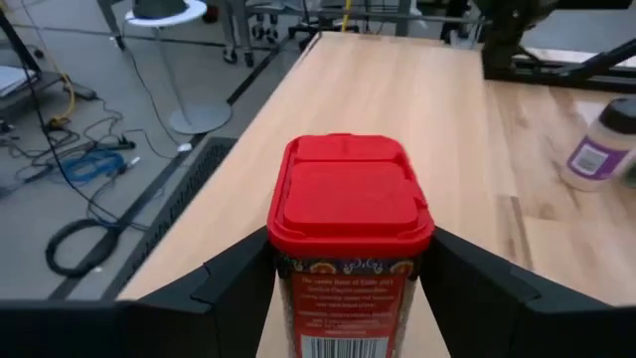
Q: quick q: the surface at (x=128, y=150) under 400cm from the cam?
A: yep
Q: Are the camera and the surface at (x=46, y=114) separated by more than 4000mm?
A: nope
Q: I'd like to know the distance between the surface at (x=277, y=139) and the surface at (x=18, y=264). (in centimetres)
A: 171.8cm
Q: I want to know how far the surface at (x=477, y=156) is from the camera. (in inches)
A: 9.7in
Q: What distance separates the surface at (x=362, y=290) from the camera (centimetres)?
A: 8.5cm
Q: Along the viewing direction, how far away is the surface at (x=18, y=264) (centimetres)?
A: 136.7cm
